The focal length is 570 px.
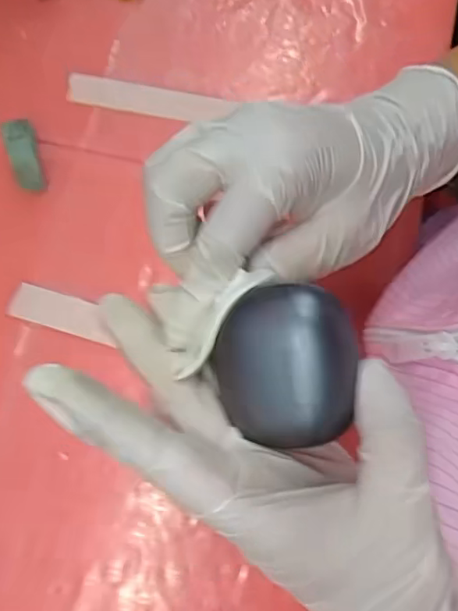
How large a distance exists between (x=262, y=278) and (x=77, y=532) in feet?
0.551

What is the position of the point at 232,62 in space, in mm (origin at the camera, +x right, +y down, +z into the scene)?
(2, -150, 352)

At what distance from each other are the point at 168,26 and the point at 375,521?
31.6 cm

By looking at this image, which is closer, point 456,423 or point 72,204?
point 456,423

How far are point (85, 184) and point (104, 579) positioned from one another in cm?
21.4

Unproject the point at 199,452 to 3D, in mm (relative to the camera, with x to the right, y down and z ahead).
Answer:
(-9, 47, 183)

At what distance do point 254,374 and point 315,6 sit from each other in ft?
0.904

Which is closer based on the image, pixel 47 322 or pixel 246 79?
pixel 47 322

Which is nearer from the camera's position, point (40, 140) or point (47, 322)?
point (47, 322)

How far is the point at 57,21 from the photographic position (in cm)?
36.4

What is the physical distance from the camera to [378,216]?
0.725 ft

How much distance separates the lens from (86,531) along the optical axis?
0.283 meters

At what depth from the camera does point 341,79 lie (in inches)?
13.72

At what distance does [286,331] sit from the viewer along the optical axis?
0.626ft

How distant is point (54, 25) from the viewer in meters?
0.364

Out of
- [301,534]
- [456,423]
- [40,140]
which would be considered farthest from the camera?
[40,140]

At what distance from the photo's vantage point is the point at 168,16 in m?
0.361

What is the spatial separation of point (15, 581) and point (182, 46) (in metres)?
0.312

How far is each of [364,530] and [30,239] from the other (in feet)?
0.814

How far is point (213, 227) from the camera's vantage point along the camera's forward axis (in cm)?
20.0

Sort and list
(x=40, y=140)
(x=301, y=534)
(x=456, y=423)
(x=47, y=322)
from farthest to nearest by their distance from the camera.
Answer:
(x=40, y=140) > (x=47, y=322) > (x=456, y=423) > (x=301, y=534)

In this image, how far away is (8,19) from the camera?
1.208ft

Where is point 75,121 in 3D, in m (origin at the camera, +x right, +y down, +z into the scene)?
(-0.092, -0.110, 0.346)
